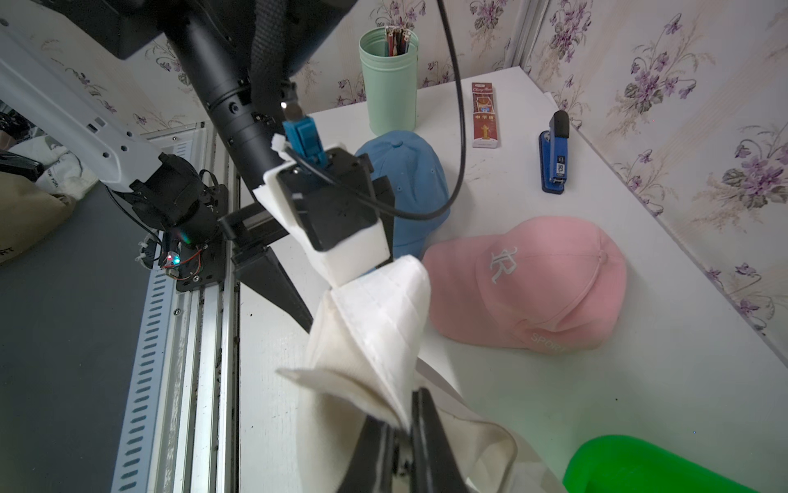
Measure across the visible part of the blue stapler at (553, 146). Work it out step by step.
Real size ≈ 15.0 cm
Edges: (551, 193), (555, 113)
Size in pixels = sqrt((555 - 551)^2 + (193 - 113)^2) = 80 px
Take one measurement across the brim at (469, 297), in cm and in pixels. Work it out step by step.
Real size ≈ 15.3 cm
Edges: (456, 239), (480, 345)
Size in pixels = sqrt((480 - 456)^2 + (345 - 239)^2) = 109 px
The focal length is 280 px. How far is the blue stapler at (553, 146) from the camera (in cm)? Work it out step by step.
Distance = focal length * real size / size in pixels = 280 * 15.0 / 80 = 52.5 cm
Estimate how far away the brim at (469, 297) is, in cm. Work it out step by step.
Distance = focal length * real size / size in pixels = 280 * 15.3 / 109 = 39.3 cm
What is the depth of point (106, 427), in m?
0.354
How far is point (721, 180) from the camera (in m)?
0.413
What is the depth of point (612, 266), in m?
0.336
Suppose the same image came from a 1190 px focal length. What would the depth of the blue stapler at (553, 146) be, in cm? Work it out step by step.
Distance = focal length * real size / size in pixels = 1190 * 15.0 / 80 = 223.1 cm
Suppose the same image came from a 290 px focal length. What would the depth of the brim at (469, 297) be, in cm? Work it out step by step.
Distance = focal length * real size / size in pixels = 290 * 15.3 / 109 = 40.7 cm
